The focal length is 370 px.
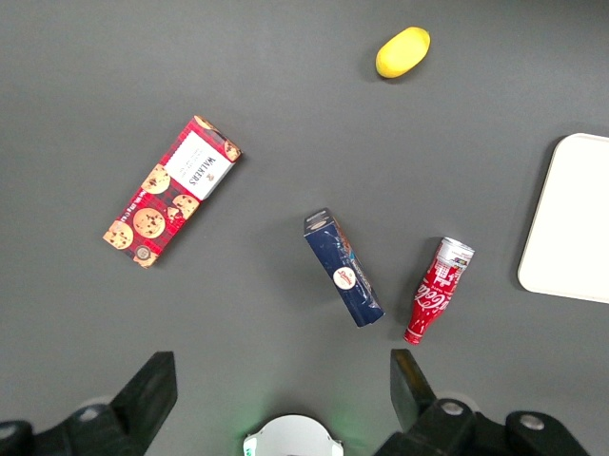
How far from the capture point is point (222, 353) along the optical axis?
64.8 cm

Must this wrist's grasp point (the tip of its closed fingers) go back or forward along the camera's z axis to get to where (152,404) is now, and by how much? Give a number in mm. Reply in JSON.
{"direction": "back", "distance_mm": 36}

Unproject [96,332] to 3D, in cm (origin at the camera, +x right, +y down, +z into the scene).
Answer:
(-36.1, 17.2, 62.9)

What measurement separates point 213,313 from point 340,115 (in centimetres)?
38.2

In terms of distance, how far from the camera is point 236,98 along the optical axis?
0.53 m

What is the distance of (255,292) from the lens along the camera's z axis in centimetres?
62.0

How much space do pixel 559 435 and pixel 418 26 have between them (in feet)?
1.79

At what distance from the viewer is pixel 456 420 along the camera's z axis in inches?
3.84

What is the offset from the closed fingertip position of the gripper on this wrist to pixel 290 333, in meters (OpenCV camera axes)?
(-0.016, 0.123, 0.475)

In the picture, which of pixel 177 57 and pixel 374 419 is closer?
pixel 177 57

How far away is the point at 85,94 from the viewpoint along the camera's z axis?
0.53 meters

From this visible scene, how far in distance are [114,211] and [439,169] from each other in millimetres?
505

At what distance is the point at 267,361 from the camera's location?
0.65 meters

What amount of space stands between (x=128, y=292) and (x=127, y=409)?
55.5 cm

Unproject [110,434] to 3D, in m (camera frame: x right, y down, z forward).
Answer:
(-0.049, 0.050, 0.091)

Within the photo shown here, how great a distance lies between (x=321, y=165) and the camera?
557 mm

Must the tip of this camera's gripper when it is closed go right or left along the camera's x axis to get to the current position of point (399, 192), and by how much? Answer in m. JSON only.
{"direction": "right", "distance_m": 0.154}

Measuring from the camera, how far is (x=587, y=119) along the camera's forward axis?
1.769ft

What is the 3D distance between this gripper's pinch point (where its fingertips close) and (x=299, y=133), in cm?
42.9

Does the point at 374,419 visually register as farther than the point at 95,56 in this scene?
Yes

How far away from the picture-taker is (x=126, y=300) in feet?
2.02

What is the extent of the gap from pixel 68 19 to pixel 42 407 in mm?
649

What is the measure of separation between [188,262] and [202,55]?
1.030 feet

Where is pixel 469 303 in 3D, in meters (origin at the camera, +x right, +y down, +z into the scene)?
(0.273, 0.119, 0.618)
